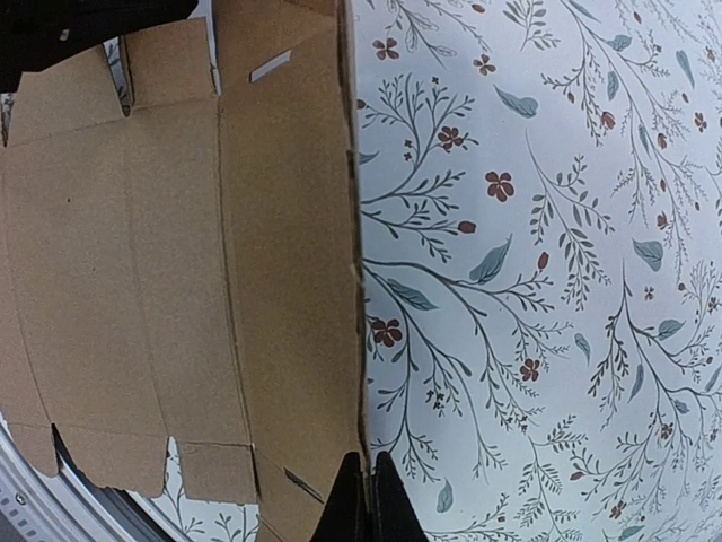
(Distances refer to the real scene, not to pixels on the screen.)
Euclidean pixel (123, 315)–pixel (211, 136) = 9.8 cm.
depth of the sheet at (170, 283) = 16.6 cm.
